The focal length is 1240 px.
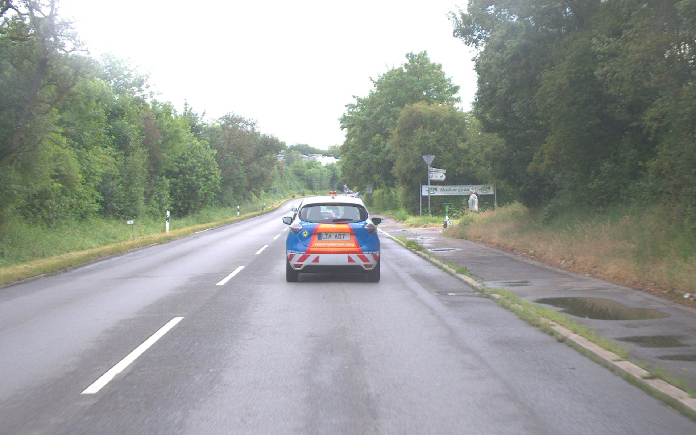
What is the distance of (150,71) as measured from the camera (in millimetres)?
70392

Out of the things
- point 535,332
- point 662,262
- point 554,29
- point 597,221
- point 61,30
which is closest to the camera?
point 535,332

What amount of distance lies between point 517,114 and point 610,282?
19281 mm

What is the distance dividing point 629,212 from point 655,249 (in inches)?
193

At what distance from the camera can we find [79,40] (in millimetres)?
34948

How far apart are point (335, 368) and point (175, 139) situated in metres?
61.6

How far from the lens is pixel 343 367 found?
11.0m

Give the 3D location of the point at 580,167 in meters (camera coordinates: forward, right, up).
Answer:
(28.72, 5.43, 1.04)

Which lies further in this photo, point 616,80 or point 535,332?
point 616,80

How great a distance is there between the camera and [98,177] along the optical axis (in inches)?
2142

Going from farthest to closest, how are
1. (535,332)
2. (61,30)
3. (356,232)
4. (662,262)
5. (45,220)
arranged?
(45,220)
(61,30)
(356,232)
(662,262)
(535,332)

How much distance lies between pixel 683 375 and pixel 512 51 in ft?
76.1

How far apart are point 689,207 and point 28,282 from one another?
503 inches

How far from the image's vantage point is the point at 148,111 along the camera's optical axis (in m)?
71.7

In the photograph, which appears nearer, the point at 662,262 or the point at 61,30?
the point at 662,262

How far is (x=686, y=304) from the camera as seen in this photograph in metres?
16.3

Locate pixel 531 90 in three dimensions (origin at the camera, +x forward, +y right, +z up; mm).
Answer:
(30771, 4619, 3012)

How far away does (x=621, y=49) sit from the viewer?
24.8 meters

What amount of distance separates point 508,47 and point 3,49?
14.2m

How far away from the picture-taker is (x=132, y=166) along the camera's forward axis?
2382 inches

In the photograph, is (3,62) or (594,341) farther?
(3,62)

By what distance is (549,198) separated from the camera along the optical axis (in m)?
37.7

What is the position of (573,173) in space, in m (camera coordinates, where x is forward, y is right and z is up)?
(32.39, 5.95, 1.03)
